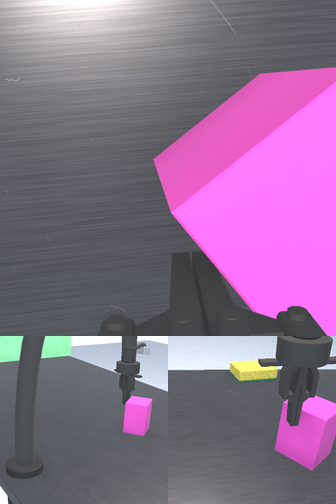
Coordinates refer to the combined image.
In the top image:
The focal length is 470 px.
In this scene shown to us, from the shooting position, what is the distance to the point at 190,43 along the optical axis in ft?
0.715

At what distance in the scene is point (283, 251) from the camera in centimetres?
13.5

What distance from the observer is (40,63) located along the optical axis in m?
0.214

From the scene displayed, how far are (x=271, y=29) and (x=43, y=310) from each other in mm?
178

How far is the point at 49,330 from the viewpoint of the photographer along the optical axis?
0.779 feet

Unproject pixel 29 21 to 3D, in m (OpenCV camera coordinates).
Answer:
(-0.063, -0.066, 0.210)

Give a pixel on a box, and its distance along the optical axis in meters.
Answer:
[313, 205], 0.134 meters

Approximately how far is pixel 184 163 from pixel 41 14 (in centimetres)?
10.1

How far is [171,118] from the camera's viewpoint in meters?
0.224

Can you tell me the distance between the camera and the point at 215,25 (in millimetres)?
218

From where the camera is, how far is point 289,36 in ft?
0.726

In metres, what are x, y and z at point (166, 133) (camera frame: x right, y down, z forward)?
(-0.001, -0.016, 0.225)

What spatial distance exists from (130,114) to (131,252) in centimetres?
6.9

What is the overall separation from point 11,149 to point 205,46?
10.4cm

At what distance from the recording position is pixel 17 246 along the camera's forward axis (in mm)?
228
